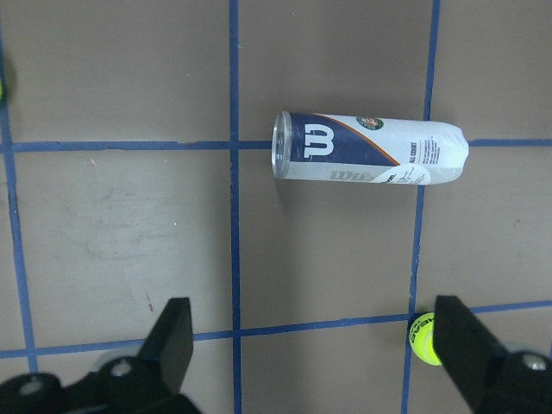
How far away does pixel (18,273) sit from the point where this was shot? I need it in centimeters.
Maybe 44.5 cm.
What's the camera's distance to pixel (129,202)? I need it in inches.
The camera is 17.8 in from pixel (129,202).
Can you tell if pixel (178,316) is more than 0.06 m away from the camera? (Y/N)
Y
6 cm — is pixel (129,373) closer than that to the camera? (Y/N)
N
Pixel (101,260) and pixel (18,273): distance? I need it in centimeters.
Just about 8.8 cm.
